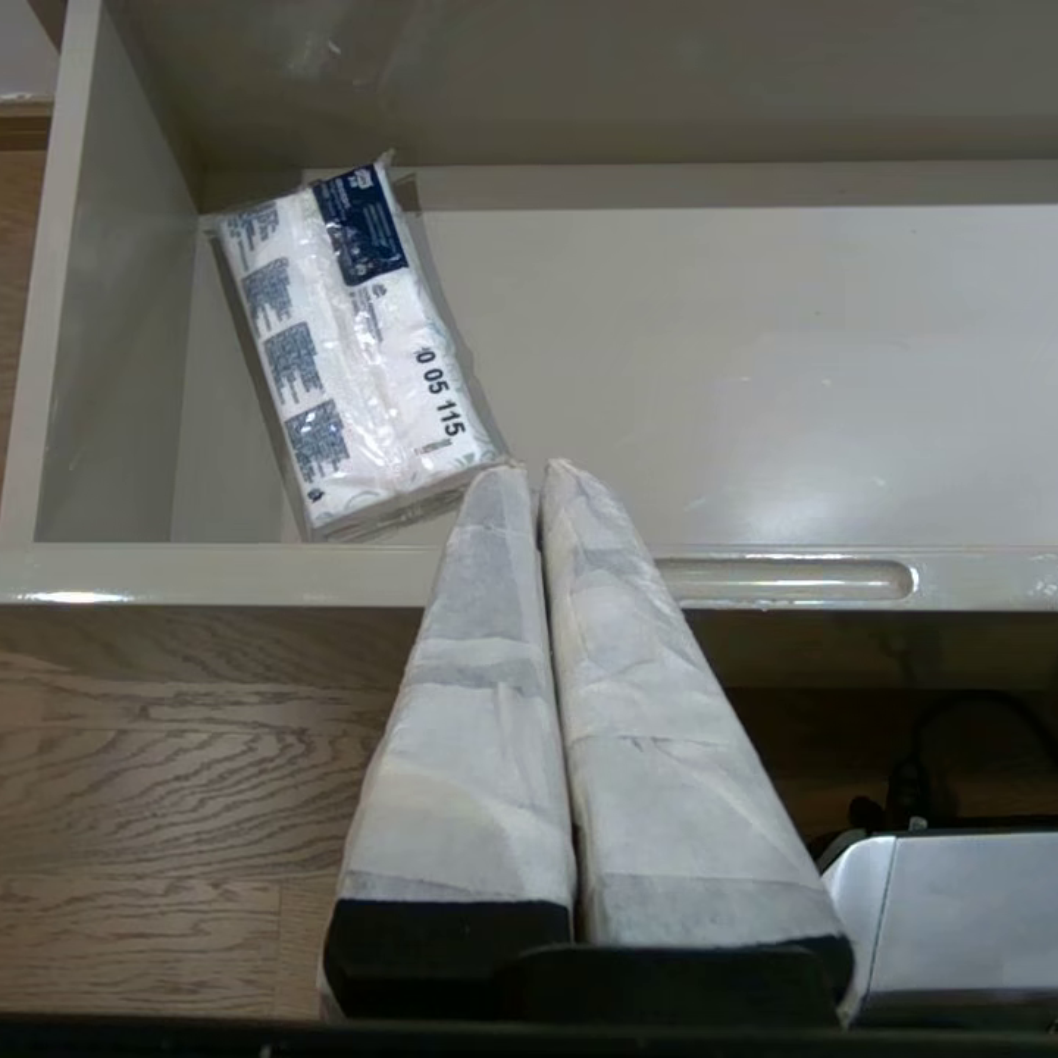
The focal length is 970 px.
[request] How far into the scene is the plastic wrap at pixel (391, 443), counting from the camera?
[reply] 48.7 cm
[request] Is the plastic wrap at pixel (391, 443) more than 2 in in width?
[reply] yes
